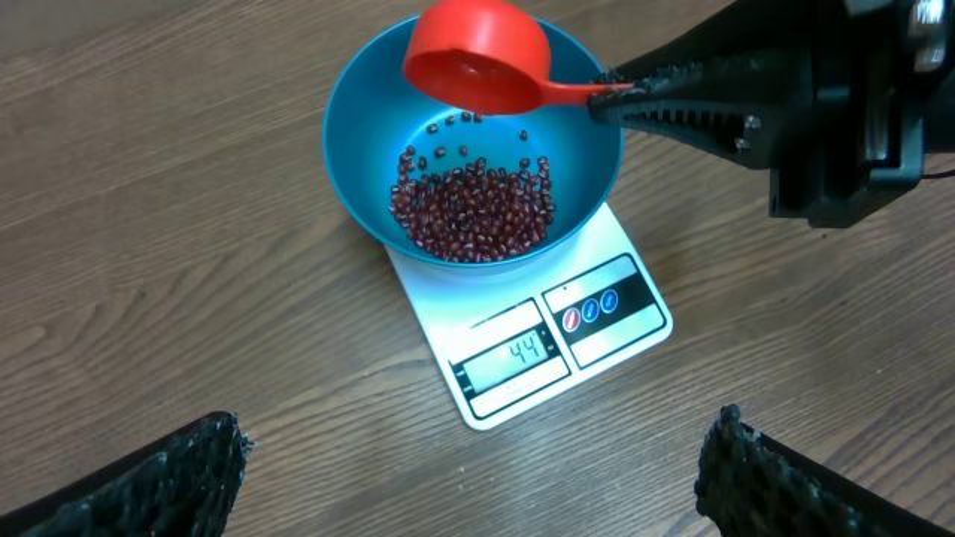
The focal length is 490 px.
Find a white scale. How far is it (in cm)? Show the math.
Location: (534, 322)
Edge pixels: (429, 343), (633, 247)
Apparent size = sqrt((633 - 429)**2 + (343 - 247)**2) = 225 px
Physical size ~ 15.2 cm
Distance = focal length * physical size / apparent size = 490 * 15.2 / 225 = 33.1 cm
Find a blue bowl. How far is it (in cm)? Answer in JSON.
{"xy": [379, 112], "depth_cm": 31.5}
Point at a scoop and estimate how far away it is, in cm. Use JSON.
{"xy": [479, 49], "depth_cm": 18.5}
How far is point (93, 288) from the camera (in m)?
0.349
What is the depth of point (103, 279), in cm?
35.1
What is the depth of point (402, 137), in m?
0.334
